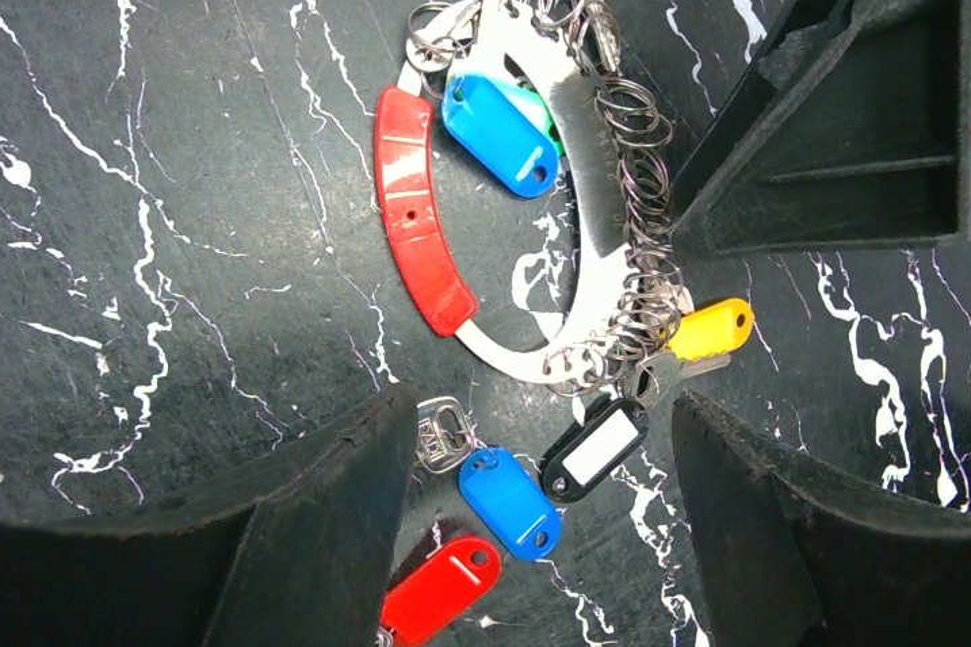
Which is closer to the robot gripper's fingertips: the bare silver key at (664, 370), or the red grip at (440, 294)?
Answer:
The red grip.
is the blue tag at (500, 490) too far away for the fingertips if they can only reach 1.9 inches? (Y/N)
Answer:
Y.
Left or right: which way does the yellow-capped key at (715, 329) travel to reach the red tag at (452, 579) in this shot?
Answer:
Left.
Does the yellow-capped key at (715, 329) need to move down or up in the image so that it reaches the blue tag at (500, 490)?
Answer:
Down.
